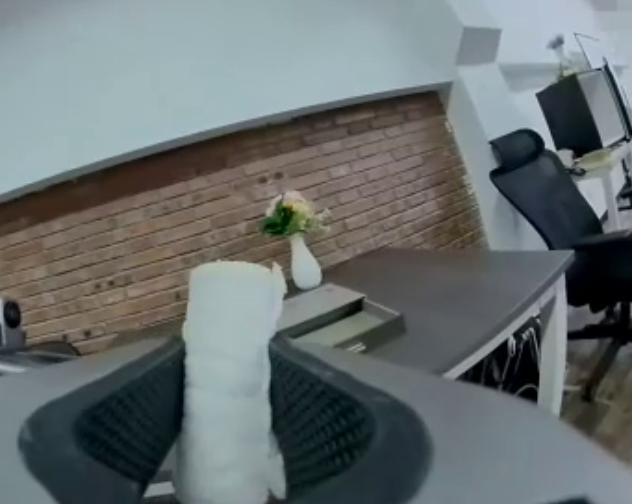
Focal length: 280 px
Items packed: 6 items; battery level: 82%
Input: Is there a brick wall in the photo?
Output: Yes, there is a brick wall behind the desk.
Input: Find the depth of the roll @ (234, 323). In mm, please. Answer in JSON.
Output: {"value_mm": 102}
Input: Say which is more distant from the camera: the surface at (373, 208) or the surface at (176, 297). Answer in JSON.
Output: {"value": "surface at (373, 208)"}
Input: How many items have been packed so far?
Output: 6 items
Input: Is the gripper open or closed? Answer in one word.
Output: Closed
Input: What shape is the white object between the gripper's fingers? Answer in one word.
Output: Cylindrical
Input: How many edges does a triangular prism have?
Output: A triangular prism has nine edges.
